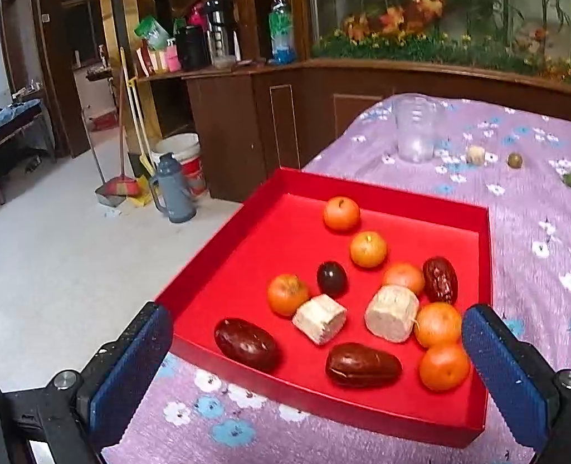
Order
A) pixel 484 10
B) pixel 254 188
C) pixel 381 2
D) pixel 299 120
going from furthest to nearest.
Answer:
pixel 254 188
pixel 299 120
pixel 381 2
pixel 484 10

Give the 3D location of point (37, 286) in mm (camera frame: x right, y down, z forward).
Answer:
(-1367, 323, 1504)

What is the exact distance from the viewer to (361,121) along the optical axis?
624mm

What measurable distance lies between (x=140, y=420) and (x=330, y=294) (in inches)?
6.98

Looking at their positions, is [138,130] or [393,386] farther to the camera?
[138,130]

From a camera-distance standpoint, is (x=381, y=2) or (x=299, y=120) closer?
(x=381, y=2)

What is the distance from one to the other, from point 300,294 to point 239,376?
77 millimetres

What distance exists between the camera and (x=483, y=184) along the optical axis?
398 mm

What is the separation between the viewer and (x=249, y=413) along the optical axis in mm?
207

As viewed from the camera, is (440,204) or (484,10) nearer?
(440,204)

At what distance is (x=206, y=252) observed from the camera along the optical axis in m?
0.290

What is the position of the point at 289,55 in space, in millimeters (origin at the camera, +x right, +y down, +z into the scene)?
(8, -800, 1417)

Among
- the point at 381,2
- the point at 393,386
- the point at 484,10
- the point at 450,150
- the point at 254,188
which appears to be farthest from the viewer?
the point at 254,188

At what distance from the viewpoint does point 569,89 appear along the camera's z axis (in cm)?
90.7

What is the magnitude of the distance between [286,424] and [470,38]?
4.890 feet

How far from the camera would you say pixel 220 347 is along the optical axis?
0.737ft

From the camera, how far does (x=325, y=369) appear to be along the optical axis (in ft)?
0.672

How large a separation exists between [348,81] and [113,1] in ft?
5.254

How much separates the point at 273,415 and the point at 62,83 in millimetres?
3812

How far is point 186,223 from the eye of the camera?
71.57 inches

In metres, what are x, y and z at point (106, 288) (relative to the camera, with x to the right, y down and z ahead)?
(-0.857, 0.279, 1.460)

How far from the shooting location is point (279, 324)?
0.258m

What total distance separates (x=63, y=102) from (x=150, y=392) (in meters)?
3.714
